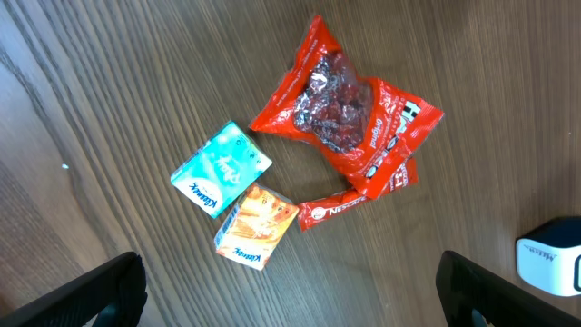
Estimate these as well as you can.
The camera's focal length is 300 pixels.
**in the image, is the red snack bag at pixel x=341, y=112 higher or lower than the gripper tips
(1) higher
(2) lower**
1

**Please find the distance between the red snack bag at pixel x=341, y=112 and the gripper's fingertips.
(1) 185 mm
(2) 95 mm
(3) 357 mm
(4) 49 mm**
1

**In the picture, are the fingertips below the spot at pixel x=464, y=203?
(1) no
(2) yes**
2

